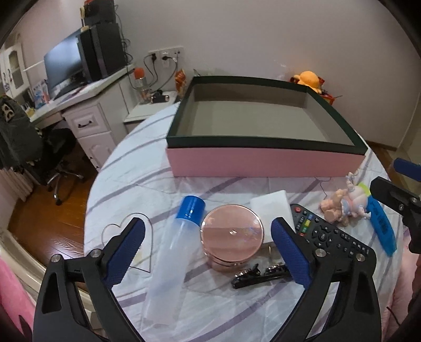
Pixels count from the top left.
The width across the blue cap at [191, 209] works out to 2.3 centimeters.
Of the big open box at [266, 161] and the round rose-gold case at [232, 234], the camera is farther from the big open box.
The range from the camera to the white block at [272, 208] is 14.0 centimeters.
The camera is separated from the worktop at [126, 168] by 21.2 centimeters.
